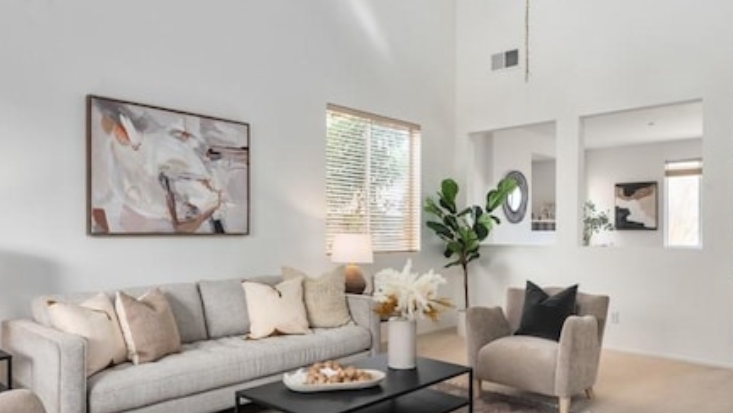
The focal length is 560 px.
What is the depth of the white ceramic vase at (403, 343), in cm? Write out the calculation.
Edges: (401, 318), (401, 370)
Actual size ≈ 28.2 cm
Size in pixels = 370 - 318 = 52 px
Depth = focal length · actual size / size in pixels = 560 · 28.2 / 52 = 303.7 cm
